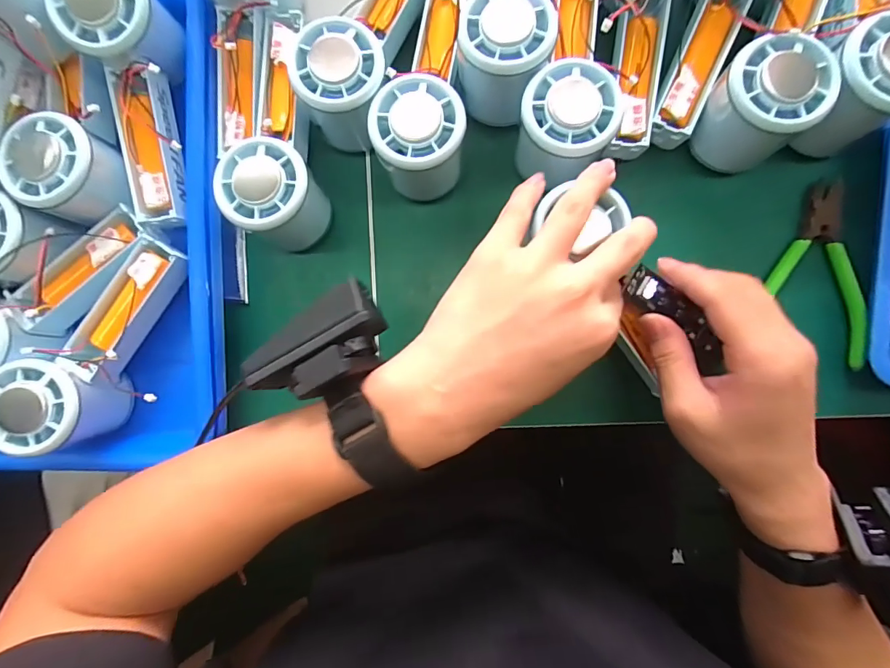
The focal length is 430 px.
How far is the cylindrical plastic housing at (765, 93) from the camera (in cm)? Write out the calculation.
Edges: (690, 152), (833, 53)
True span ~ 10.9 cm
Span in pixels = sqrt((833 - 690)**2 + (152 - 53)**2) = 174 px
Distance = focal length * true span / span in pixels = 430 * 10.9 / 174 = 26.9 cm
